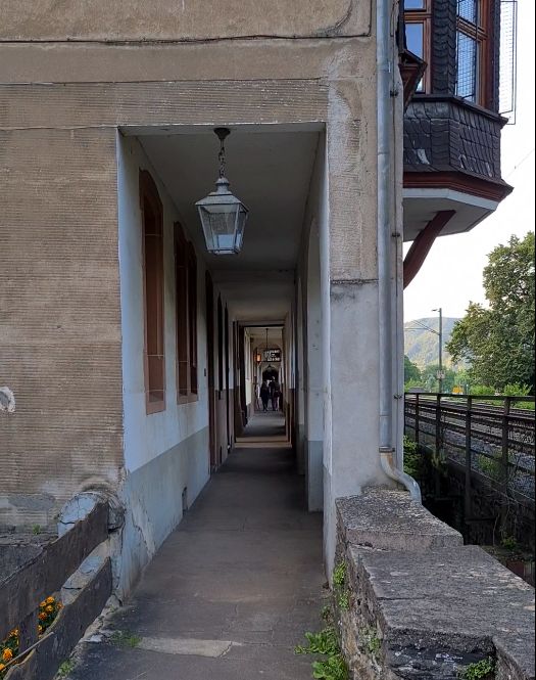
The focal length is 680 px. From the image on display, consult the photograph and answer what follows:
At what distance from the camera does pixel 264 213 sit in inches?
357

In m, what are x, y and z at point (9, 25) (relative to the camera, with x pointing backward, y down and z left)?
(-5.25, -2.42, 1.99)

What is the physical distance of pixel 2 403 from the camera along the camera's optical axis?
17.1ft

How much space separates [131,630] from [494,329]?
12.6 feet

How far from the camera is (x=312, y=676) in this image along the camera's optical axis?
4.04 metres

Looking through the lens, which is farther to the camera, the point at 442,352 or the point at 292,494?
the point at 292,494

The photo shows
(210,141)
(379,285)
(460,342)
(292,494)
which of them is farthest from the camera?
(292,494)

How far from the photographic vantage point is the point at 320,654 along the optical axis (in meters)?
4.35

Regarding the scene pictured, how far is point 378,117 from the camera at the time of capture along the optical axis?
17.1ft

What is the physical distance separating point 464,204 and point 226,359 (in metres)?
9.86

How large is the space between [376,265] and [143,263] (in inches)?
90.8

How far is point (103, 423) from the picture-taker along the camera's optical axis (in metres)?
5.22

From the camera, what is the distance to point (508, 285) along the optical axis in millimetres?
1575

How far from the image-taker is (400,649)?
8.45ft

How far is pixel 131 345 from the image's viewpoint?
5.62m

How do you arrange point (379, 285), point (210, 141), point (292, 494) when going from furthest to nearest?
point (292, 494)
point (210, 141)
point (379, 285)

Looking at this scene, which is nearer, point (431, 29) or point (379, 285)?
point (379, 285)

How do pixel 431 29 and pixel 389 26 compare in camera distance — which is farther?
pixel 431 29

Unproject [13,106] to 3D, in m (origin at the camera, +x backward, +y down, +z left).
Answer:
(-5.23, -1.79, 1.95)

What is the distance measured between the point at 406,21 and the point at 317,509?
582cm

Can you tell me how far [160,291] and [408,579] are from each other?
4.62 metres

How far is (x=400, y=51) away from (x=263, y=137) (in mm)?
1479

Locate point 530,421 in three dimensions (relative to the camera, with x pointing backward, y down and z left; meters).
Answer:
(-2.00, 0.24, -0.77)
